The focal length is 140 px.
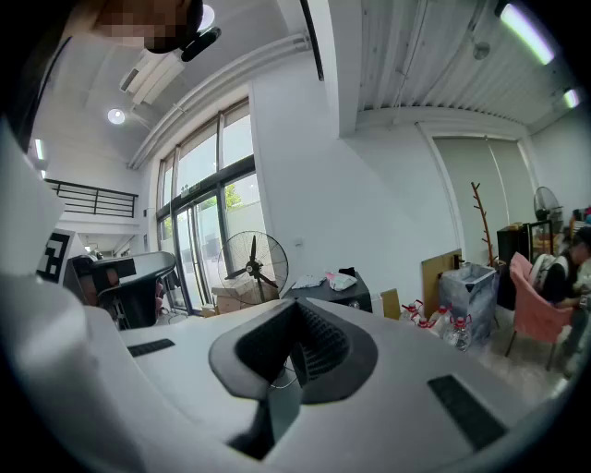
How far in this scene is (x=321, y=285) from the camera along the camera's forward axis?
1.15 metres

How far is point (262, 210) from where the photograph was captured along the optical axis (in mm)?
1933

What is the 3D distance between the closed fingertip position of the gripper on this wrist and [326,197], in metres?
1.73

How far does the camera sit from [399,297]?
4.794ft

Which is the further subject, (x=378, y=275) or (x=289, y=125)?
(x=289, y=125)

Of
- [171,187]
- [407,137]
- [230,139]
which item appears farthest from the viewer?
[171,187]

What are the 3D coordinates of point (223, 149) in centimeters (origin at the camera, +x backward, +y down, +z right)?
(-267.4, -190.2, -167.9)

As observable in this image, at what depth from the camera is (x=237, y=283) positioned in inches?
66.49

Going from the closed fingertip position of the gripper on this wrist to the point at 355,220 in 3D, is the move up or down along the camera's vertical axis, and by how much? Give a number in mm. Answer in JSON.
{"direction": "up", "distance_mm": 207}

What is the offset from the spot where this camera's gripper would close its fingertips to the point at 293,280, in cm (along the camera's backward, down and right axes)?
(-170.2, 58.3, -4.4)

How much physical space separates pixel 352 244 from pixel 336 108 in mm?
1588

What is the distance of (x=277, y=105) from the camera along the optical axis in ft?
6.27

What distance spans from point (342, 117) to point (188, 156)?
4096 millimetres

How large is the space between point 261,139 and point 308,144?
80.2 centimetres

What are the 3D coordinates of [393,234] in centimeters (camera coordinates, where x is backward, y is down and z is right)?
(-150.7, 1.6, 118.5)

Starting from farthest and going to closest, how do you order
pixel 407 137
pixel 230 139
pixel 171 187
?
pixel 171 187 > pixel 230 139 > pixel 407 137

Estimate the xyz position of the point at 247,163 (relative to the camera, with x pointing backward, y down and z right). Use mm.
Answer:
(-2334, -1267, -901)

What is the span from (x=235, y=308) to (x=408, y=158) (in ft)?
10.48

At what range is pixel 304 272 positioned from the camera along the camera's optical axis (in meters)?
1.77

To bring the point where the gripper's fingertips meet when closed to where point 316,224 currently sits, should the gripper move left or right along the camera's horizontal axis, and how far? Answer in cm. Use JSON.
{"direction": "right", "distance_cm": 25.1}

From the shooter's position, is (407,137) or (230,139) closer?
(407,137)

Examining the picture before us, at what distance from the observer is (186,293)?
2.85 m

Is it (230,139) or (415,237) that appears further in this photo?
(230,139)

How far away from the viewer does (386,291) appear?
4.892 ft

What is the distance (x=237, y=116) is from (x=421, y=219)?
4163mm

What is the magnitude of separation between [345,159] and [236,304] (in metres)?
2.51

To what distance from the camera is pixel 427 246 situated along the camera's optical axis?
138.8 cm
